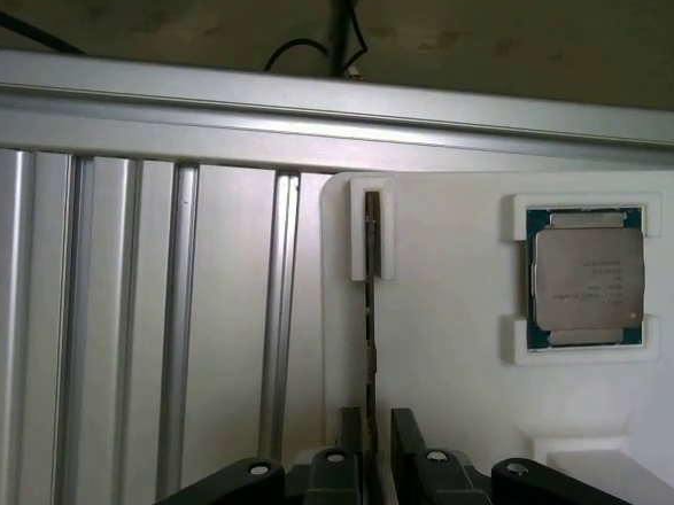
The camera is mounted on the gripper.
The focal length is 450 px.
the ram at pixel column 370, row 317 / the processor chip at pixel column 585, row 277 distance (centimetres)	8.2
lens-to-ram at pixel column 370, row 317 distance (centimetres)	15.8
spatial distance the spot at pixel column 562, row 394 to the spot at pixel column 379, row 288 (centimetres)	8.5
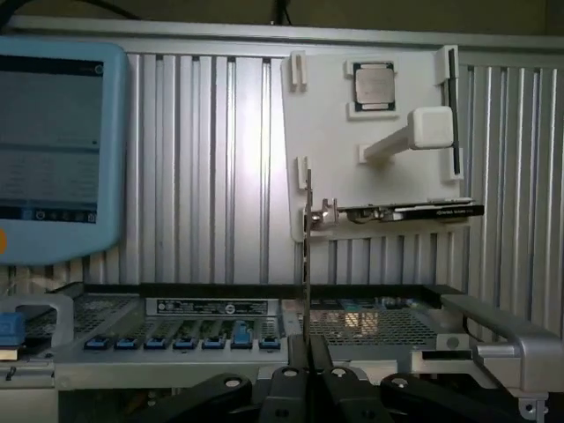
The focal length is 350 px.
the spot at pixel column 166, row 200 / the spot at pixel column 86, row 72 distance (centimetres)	15.0
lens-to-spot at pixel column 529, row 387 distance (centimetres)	23.6
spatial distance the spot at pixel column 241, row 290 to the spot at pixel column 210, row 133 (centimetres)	17.8
